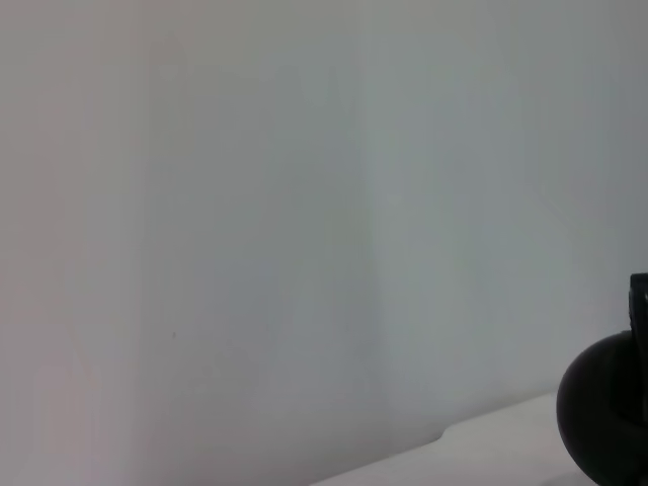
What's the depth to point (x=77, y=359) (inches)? 19.9
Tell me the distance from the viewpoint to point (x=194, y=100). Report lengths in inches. 21.8
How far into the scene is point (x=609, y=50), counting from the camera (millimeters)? 868
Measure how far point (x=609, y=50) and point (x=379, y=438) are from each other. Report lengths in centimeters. 62.2
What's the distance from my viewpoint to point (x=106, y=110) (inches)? 20.2
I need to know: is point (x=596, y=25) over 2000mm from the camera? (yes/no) no
